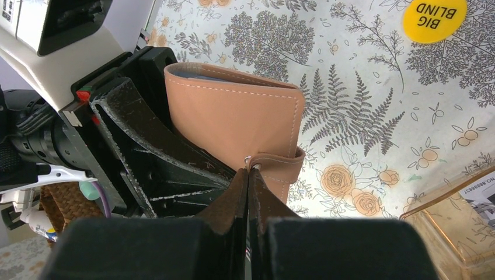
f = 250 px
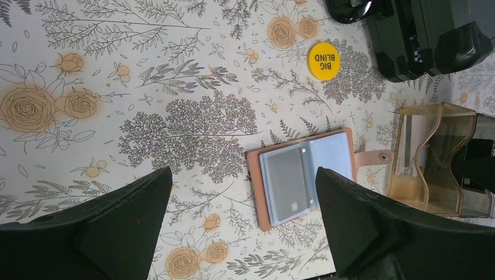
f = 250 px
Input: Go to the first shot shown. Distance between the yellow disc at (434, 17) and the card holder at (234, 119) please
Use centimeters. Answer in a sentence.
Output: A straight line from the yellow disc at (434, 17) to the card holder at (234, 119) would be 24.0 cm long.
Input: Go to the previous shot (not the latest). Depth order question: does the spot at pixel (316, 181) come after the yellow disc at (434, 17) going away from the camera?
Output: Yes
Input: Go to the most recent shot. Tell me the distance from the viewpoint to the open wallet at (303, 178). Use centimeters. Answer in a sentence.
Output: The estimated depth of the open wallet at (303, 178) from the camera is 32.8 cm.
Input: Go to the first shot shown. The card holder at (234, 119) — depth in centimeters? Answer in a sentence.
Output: The depth of the card holder at (234, 119) is 13.4 cm.
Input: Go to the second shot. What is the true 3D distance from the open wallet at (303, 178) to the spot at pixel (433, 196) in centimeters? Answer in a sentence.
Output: The open wallet at (303, 178) and the spot at pixel (433, 196) sit about 25.0 cm from each other.
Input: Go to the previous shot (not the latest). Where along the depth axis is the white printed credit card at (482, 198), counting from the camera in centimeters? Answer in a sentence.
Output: The camera is separated from the white printed credit card at (482, 198) by 22.7 cm.
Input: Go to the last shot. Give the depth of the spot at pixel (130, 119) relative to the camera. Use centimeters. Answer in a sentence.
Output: The photo places the spot at pixel (130, 119) at a depth of 25.9 cm.
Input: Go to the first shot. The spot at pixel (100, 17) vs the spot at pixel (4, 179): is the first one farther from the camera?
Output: No
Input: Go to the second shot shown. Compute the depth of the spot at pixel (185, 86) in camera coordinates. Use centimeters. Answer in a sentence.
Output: Looking through the camera, the spot at pixel (185, 86) is about 27.6 cm away.
